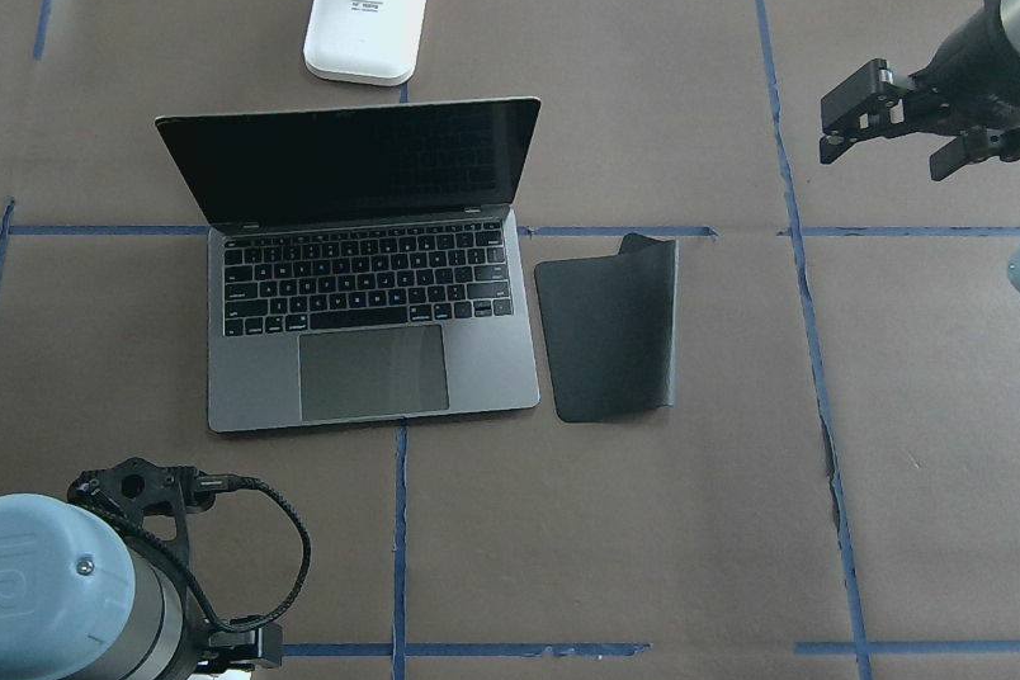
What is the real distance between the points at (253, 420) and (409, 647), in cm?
24.7
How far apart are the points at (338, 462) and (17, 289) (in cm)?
36.1
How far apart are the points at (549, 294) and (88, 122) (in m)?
0.517
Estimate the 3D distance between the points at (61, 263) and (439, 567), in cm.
47.6
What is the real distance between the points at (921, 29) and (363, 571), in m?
0.845
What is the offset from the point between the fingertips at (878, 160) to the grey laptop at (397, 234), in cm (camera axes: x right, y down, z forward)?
-38.1, 3.4, 19.8
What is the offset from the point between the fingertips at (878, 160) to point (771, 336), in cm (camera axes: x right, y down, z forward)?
-1.7, 13.7, 16.7
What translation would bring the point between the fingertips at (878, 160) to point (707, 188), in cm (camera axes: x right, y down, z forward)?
-6.1, -1.6, 22.6
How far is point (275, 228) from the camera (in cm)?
89.2
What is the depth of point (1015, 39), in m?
0.511
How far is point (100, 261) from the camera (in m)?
0.887
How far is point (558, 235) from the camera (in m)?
0.896
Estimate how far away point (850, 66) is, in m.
0.977
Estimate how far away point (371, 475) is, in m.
0.808
